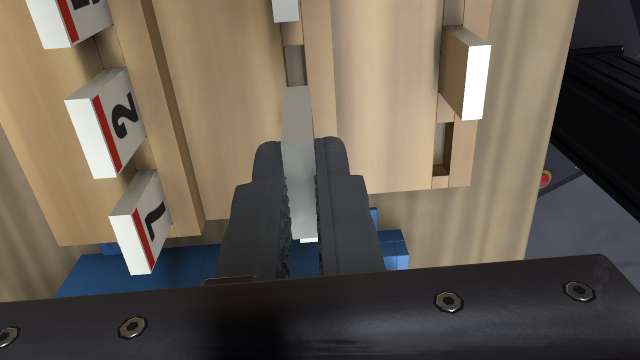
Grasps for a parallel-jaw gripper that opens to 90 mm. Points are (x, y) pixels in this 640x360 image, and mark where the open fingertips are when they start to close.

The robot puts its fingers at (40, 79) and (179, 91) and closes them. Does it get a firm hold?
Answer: Yes

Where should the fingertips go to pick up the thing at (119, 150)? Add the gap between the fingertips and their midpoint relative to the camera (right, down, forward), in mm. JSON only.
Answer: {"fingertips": [[66, 117], [169, 111]], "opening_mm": 49, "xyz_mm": [-96, -31, 210]}

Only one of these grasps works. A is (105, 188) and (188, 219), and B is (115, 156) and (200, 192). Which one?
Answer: A

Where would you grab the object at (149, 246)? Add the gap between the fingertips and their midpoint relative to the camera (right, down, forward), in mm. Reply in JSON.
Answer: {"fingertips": [[86, 167], [203, 247]], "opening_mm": 74, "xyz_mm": [-92, 16, 238]}

